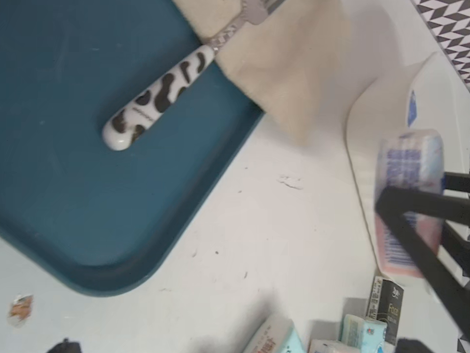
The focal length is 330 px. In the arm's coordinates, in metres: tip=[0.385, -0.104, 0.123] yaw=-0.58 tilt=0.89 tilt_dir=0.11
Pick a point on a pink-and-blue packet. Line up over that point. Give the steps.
Pink-and-blue packet: at (407, 158)
Where the gripper would land: (83, 273)
Gap right in the picture ≈ 0.147 m
Gap up in the picture ≈ 0.055 m
Picture right, in the arm's axes = (cos(yaw), sin(yaw)) = (cos(-0.58), sin(-0.58)) = (0.836, -0.548)
Picture up, in the arm's axes = (-sin(yaw), cos(yaw)) = (0.548, 0.836)
Move = gap right × picture right + gap up × picture up = 0.147 × (0.836, -0.548) + 0.055 × (0.548, 0.836) = (0.153, -0.035) m
New position = tip + move = (0.385, -0.104) + (0.153, -0.035) = (0.538, -0.139) m
Distance to move = √(0.153² + (-0.035)²) = 0.157 m
Lined up already (within 0.02 m)? 0.157 ≥ 0.02, so no
